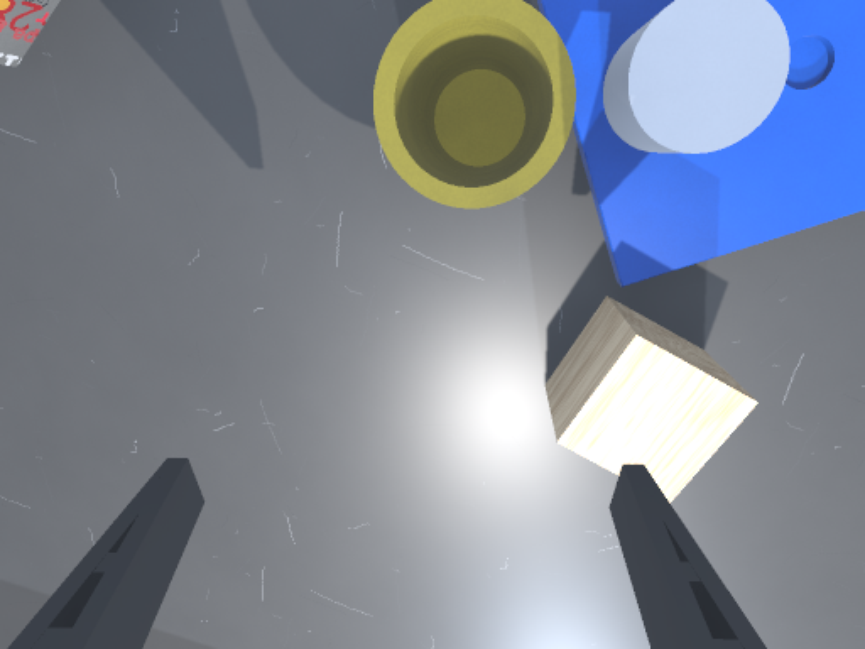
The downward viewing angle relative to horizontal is 70°.
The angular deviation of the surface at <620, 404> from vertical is 90°.
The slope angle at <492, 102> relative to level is 0°.
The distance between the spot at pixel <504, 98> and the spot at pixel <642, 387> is 4 in.
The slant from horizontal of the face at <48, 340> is 0°.
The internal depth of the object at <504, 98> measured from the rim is 2 in.
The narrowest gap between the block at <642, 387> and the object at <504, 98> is 2 in.
